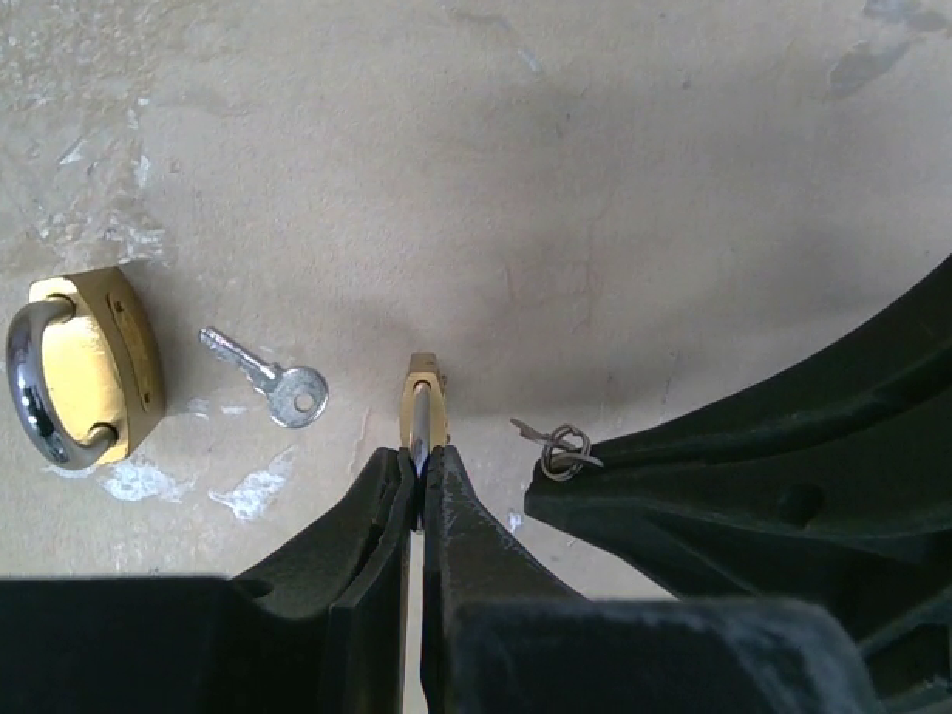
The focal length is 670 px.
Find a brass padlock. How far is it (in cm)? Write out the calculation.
Position in the image: (79, 342)
Endpoints: (64, 275), (102, 463)
Size in the image = sqrt((102 - 64)^2 + (463 - 275)^2) = 192 px
True size ≈ 4.6 cm
Distance = focal length * true size / size in the image = 670 * 4.6 / 192 = 16.1 cm
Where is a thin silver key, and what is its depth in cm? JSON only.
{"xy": [294, 388], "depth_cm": 21.0}
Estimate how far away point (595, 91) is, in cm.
21.1
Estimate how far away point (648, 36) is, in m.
0.211
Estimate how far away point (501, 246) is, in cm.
21.4
